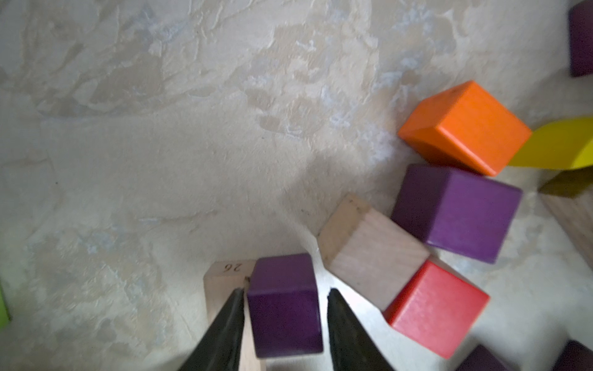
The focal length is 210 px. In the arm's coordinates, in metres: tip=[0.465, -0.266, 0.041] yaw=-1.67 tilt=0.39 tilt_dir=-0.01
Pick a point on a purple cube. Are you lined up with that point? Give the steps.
Purple cube: pixel (284, 305)
Spot straight below the gripper: (286, 297)
Offset right in the image ≈ 0.000 m
Offset up in the image ≈ 0.005 m (as if seen from straight overhead; perspective puts the point's pixel below the landing spot)
Image right, in the arm's axes = (cos(yaw), sin(yaw)) = (cos(-1.67), sin(-1.67)) = (-0.099, -0.995)
Image up, in the arm's axes = (-sin(yaw), cos(yaw)) = (0.995, -0.099)
Move = offset right × image right + offset up × image up = 0.000 × (-0.099, -0.995) + 0.005 × (0.995, -0.099) = (0.005, 0.000) m
Target = tip + move = (0.465, -0.266) + (0.005, 0.000) = (0.470, -0.266) m
Distance to move = √(0.005² + 0.000²) = 0.005 m
Lined up (within 0.02 m)? 0.005 < 0.02, so yes
